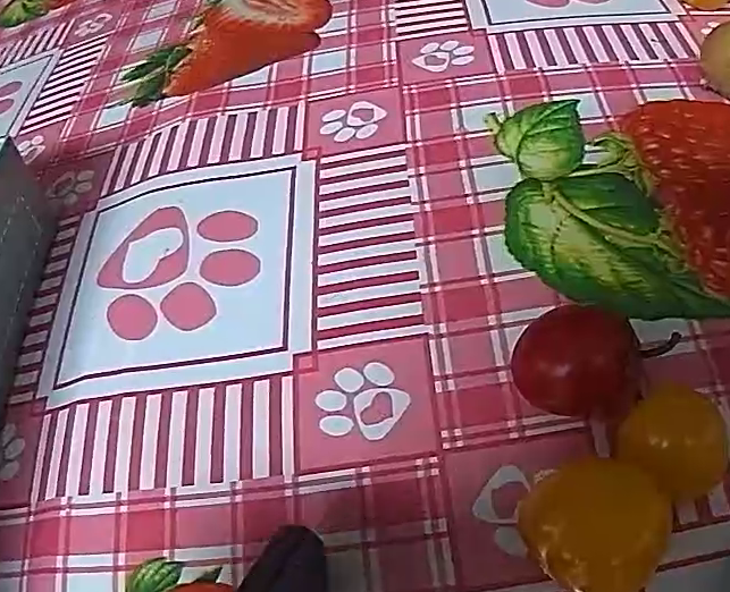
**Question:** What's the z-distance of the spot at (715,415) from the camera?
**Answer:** 10.9cm.

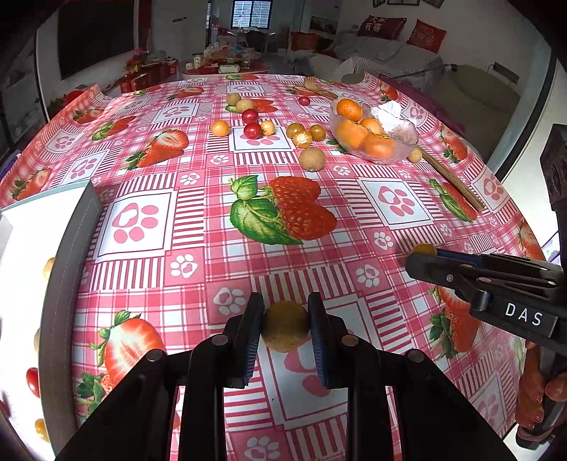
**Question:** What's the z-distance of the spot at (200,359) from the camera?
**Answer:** 6.5cm.

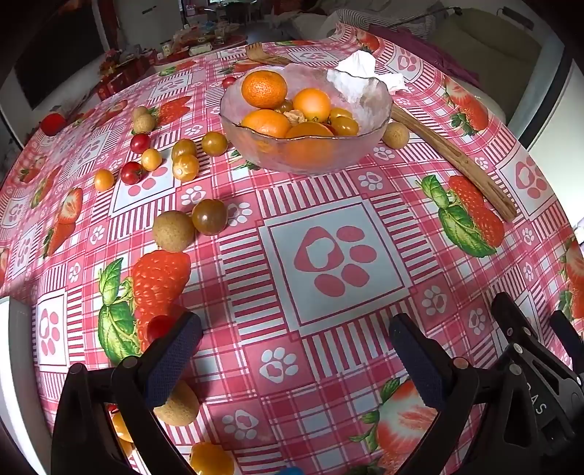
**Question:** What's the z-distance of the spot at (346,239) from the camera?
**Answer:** 13.3cm.

